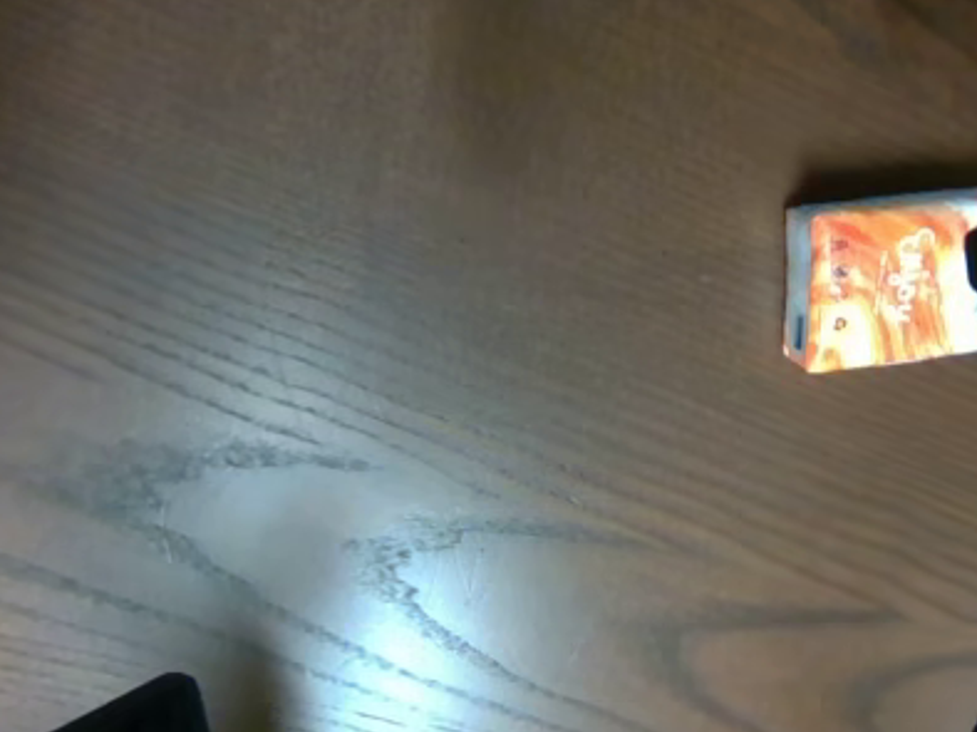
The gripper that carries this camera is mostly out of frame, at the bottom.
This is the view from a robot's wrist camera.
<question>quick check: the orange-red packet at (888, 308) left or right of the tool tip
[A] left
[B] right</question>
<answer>B</answer>
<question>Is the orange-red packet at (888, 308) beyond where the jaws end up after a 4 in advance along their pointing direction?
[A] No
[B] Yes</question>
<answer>B</answer>
